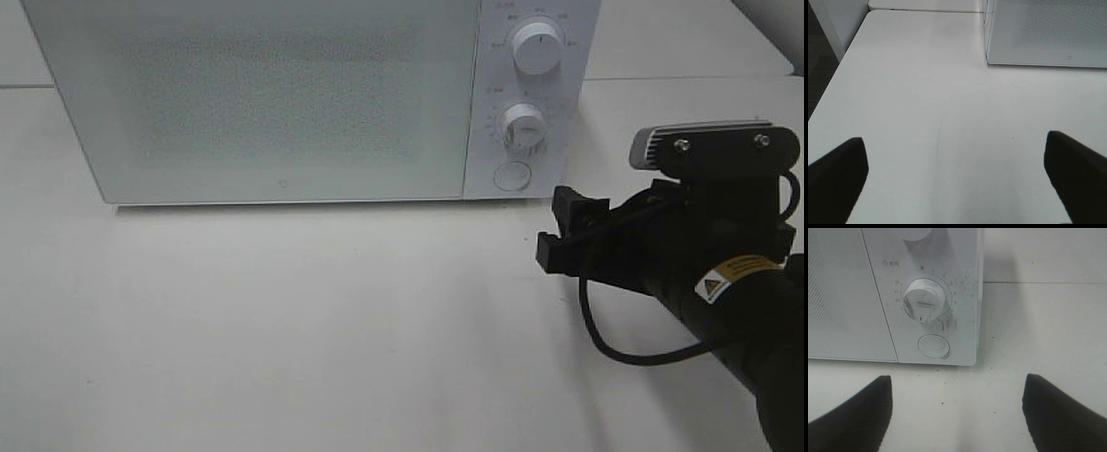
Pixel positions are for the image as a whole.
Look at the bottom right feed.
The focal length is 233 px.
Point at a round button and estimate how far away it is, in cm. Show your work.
Pixel: (932, 346)
Opposite edges: (917, 345), (949, 346)
Span in pixels = sqrt((949 - 917)**2 + (346 - 345)**2) = 32 px
Real span ~ 3.5 cm
Depth = focal length * real span / span in pixels = 233 * 3.5 / 32 = 25.5 cm
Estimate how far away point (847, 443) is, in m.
0.074
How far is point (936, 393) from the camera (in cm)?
26.4
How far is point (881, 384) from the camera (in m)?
0.102
